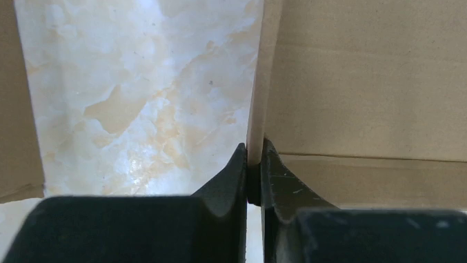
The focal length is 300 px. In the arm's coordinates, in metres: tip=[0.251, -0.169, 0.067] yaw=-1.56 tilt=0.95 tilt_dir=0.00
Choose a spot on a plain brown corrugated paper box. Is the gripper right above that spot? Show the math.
Plain brown corrugated paper box: pixel (398, 101)
Spot straight below the gripper: (254, 143)
Error right in the image ≈ 0.072 m
Error up in the image ≈ 0.023 m
Image right, in the arm's axes = (cos(yaw), sin(yaw)) = (cos(-1.56), sin(-1.56)) = (0.011, -1.000)
Image up, in the arm's axes = (-sin(yaw), cos(yaw)) = (1.000, 0.011)
Move = error right * image right + error up * image up = 0.072 * (0.011, -1.000) + 0.023 * (1.000, 0.011) = (0.024, -0.072) m
New position = tip + move = (0.251, -0.169) + (0.024, -0.072) = (0.275, -0.241) m
Distance to move = sqrt(0.024^2 + (-0.072)^2) = 0.076 m
Lined up (within 0.02 m)? 0.076 >= 0.02, so no
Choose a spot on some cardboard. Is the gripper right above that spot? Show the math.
Cardboard: pixel (0, 162)
Spot straight below the gripper: (254, 143)
Error right in the image ≈ -0.146 m
Error up in the image ≈ -0.010 m
Image right, in the arm's axes = (cos(yaw), sin(yaw)) = (cos(-1.56), sin(-1.56)) = (0.011, -1.000)
Image up, in the arm's axes = (-sin(yaw), cos(yaw)) = (1.000, 0.011)
Move = error right * image right + error up * image up = -0.146 * (0.011, -1.000) + (-0.010) * (1.000, 0.011) = (-0.012, 0.146) m
New position = tip + move = (0.251, -0.169) + (-0.012, 0.146) = (0.239, -0.023) m
Distance to move = sqrt((-0.012)^2 + 0.146^2) = 0.146 m
Lined up (within 0.02 m)? 0.146 >= 0.02, so no
